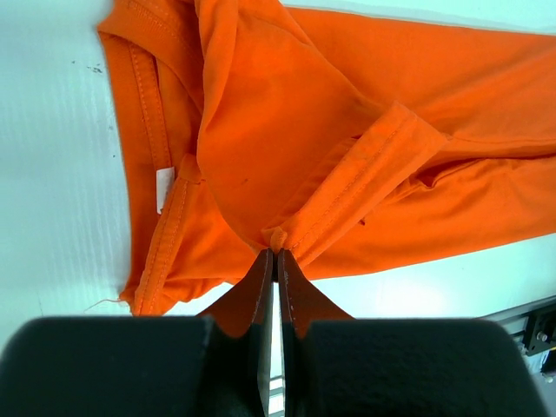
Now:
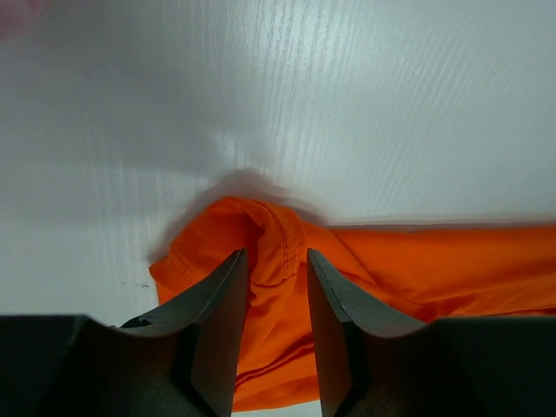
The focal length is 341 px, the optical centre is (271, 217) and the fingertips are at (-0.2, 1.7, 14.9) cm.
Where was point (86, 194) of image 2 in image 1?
out of view
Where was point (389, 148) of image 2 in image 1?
out of view
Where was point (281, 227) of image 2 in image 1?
out of view
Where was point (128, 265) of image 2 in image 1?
[76, 34]
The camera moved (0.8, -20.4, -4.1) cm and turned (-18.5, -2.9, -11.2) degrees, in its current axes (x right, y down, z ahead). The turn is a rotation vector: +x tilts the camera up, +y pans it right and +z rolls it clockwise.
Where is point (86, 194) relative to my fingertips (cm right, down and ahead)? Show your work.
Match in image 1: out of view, so can't triangulate
Depth by eye ≈ 15.5 cm
Right of the camera = (x - centre x) · depth / focal length = (86 - 271) · 15.5 / 341 = -8.4 cm
Down from the camera = (y - centre y) · depth / focal length = (194 - 217) · 15.5 / 341 = -1.0 cm
Offset = (right, down, depth) - fingertips = (-8.4, -1.0, 15.5) - (-0.2, 1.7, 14.9) = (-8.2, -2.7, 0.6) cm
Between the fingers? no
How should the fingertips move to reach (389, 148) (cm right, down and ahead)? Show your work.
Match in image 1: out of view, so can't triangulate
Depth by eye ≈ 17.0 cm
Right of the camera = (x - centre x) · depth / focal length = (389 - 271) · 17.0 / 341 = 5.9 cm
Down from the camera = (y - centre y) · depth / focal length = (148 - 217) · 17.0 / 341 = -3.4 cm
Offset = (right, down, depth) - fingertips = (5.9, -3.4, 17.0) - (-0.2, 1.7, 14.9) = (6.1, -5.1, 2.1) cm
Between the fingers? no
